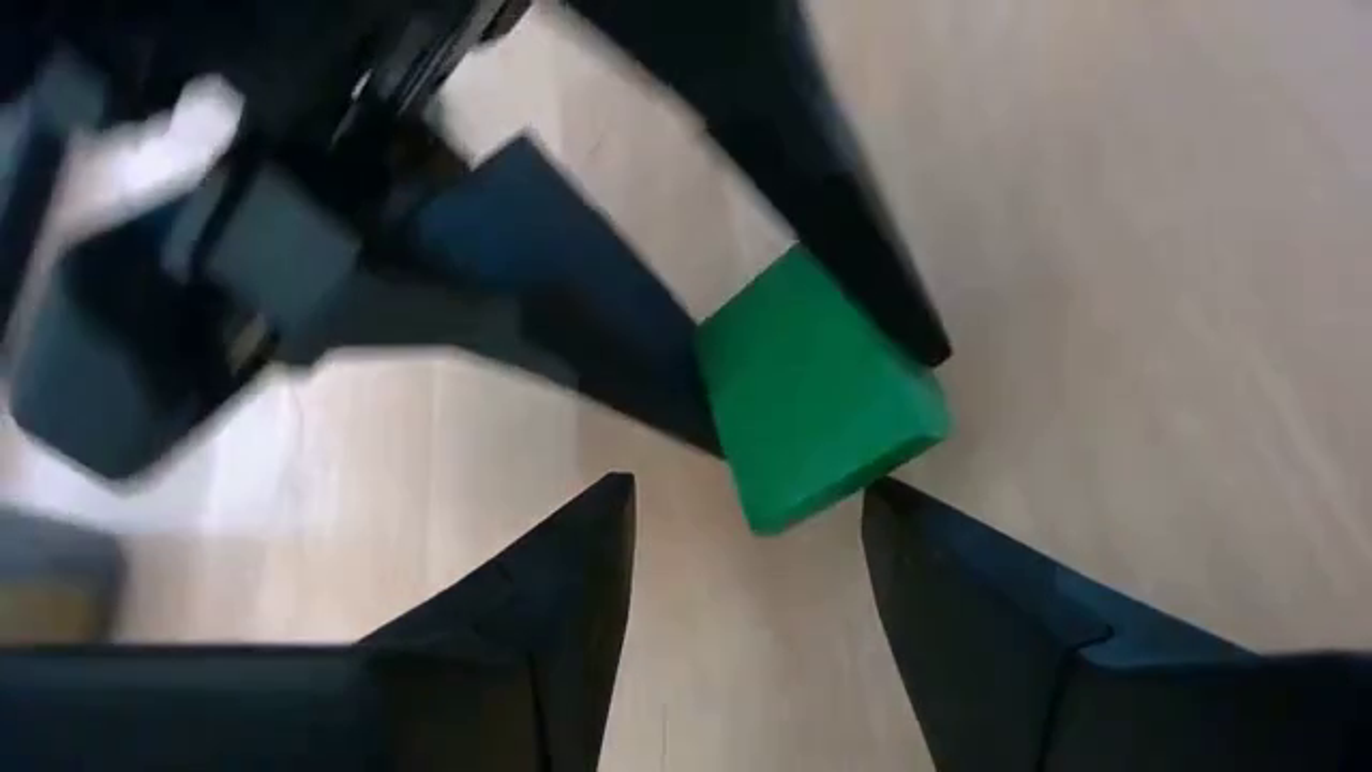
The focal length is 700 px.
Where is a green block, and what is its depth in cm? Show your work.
Location: (830, 408)
Endpoints: (718, 434), (883, 334)
Span in the image = sqrt((883 - 718)**2 + (434 - 334)**2) = 193 px
Physical span ~ 2.8 cm
Depth = focal length * physical span / span in the image = 700 * 2.8 / 193 = 10.2 cm
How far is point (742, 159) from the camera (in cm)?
8.1
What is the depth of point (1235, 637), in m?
0.108
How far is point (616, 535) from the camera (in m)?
0.086
